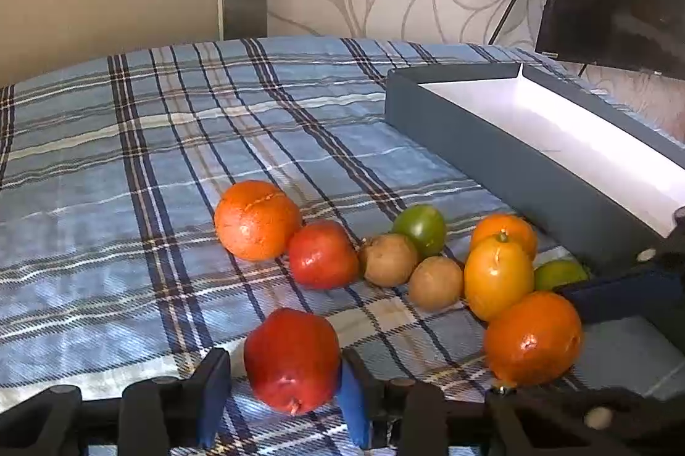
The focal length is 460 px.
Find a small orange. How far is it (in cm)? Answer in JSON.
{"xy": [255, 218], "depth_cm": 19.7}
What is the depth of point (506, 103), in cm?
36.7
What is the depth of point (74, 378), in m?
0.16
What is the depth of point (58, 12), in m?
0.41
